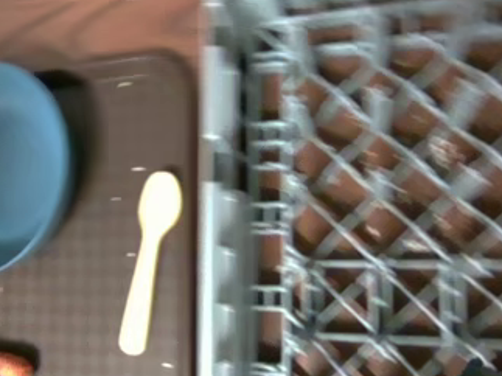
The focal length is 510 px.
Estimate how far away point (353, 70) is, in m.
0.403
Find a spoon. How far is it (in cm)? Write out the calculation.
Pixel: (162, 201)
Endpoints: (123, 351), (168, 172)
Size in pixels = sqrt((168 - 123)**2 + (351 - 172)**2) = 185 px
True size ~ 16.2 cm
Depth = focal length * true size / size in pixels = 510 * 16.2 / 185 = 44.7 cm
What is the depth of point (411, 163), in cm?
38.0
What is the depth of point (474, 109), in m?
0.372
